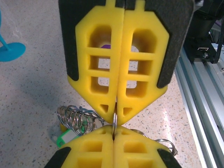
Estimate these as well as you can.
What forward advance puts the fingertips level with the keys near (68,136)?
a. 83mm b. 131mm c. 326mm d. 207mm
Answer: a
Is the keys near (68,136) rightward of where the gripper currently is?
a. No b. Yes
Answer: a
